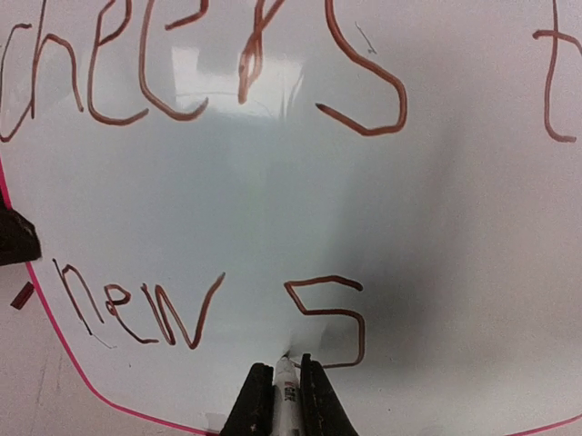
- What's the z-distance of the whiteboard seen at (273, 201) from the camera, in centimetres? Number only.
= 11.0
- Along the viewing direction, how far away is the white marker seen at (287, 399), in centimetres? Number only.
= 7.2
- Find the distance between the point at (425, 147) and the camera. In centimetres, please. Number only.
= 9.4
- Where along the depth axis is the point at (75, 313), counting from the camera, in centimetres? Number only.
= 15.6
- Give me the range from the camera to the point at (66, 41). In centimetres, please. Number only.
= 9.4
